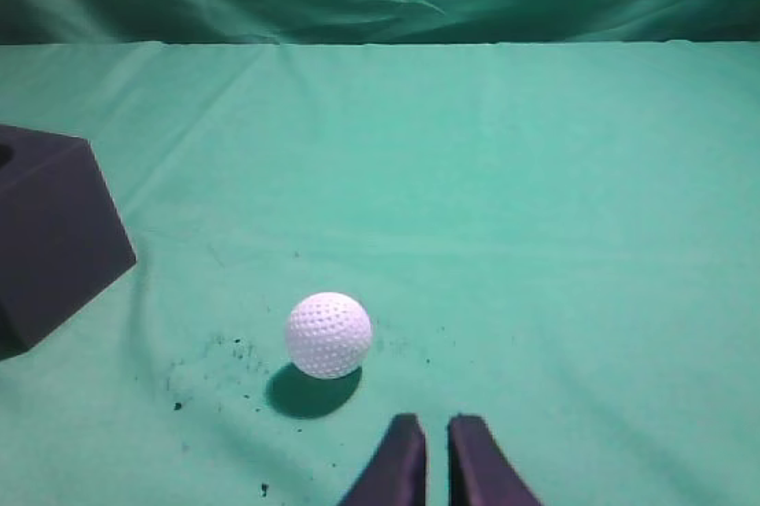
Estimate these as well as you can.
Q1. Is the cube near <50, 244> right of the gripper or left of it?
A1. left

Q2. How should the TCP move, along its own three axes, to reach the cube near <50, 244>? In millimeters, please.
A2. left: 186; down: 57; forward: 219

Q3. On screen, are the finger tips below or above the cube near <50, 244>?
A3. below

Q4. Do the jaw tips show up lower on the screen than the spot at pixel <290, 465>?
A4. no

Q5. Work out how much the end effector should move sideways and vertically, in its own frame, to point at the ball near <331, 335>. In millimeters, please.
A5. left: 40; down: 73

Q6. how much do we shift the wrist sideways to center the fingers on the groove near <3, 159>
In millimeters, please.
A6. left: 212

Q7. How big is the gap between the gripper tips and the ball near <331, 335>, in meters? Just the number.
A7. 0.174

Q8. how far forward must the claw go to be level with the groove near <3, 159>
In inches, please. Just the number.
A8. 9.5

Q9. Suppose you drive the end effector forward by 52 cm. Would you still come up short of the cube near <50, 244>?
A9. no

